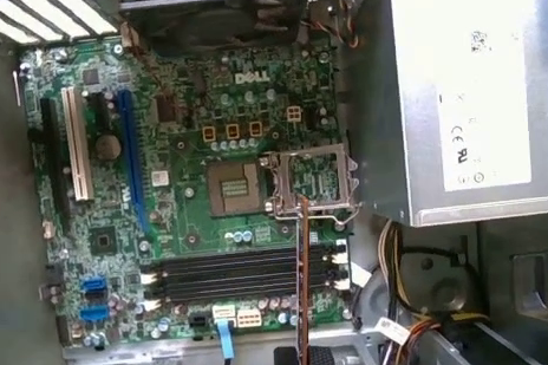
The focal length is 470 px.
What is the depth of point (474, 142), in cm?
22.5
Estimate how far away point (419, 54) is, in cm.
22.2
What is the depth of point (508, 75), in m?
0.222
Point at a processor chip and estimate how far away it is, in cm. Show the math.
Pixel: (233, 180)
Opposite edges: (208, 190), (260, 185)
Apparent span = sqrt((260 - 208)^2 + (190 - 185)^2) = 52 px
Actual span ≈ 4.1 cm
Depth = focal length * actual span / apparent span = 470 * 4.1 / 52 = 37.1 cm
